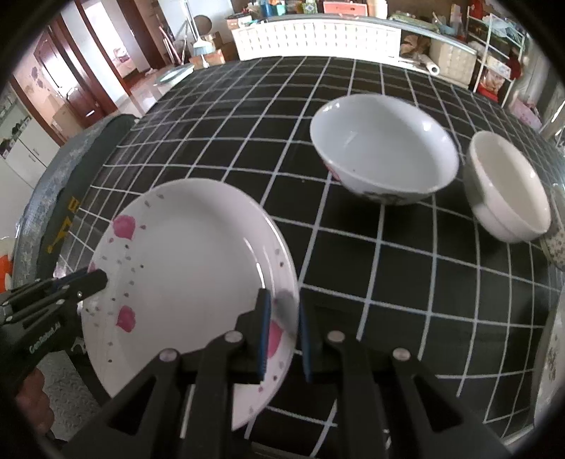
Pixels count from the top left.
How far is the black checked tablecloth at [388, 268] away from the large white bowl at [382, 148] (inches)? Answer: 4.2
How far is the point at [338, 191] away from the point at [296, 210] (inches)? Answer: 1.6
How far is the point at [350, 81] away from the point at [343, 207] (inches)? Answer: 9.8
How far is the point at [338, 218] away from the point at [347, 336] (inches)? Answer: 4.4
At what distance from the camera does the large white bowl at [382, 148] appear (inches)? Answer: 6.6
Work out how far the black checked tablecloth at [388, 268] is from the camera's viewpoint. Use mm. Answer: 147
